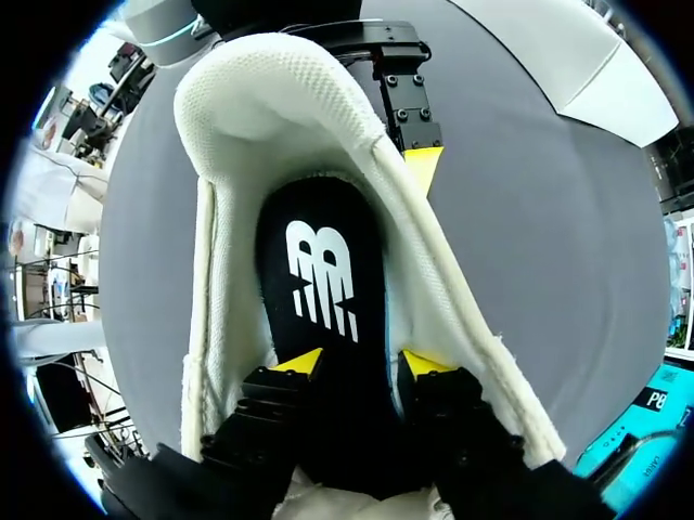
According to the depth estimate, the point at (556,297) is 0.122 m from the camera.
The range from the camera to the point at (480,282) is 0.129 m.
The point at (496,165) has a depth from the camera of 0.132 m.
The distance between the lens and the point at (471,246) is 0.131 m.
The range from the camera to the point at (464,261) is 0.131 m.
